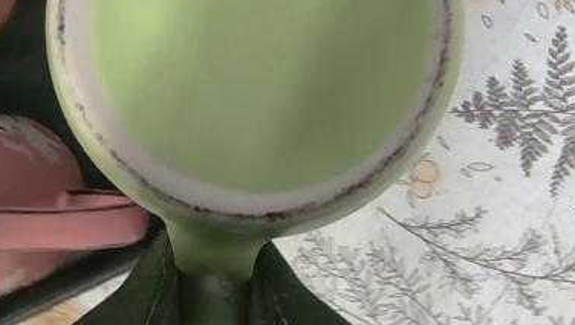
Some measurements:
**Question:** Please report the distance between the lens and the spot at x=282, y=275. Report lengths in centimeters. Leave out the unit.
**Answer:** 11

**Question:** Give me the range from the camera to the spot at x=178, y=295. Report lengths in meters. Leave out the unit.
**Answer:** 0.11

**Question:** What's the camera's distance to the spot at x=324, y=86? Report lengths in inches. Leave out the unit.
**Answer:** 4

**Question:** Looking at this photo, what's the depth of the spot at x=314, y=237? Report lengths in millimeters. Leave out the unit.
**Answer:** 299

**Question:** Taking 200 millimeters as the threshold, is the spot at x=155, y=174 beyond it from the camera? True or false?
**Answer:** false

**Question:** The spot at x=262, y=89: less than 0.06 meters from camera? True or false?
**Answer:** false

